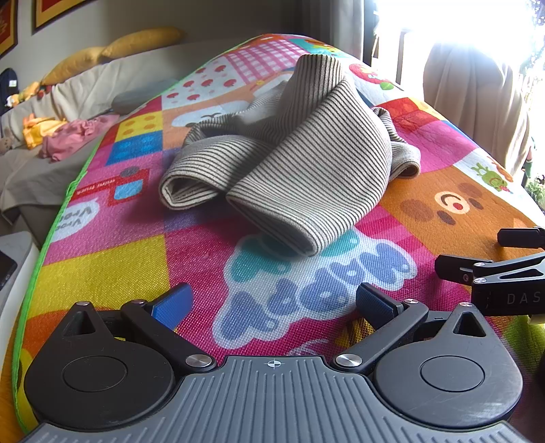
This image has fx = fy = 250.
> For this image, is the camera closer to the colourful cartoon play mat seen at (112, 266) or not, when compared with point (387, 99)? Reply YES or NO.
YES
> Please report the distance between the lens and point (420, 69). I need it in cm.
213.6 centimeters
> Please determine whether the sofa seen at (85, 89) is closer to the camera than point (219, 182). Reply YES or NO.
NO
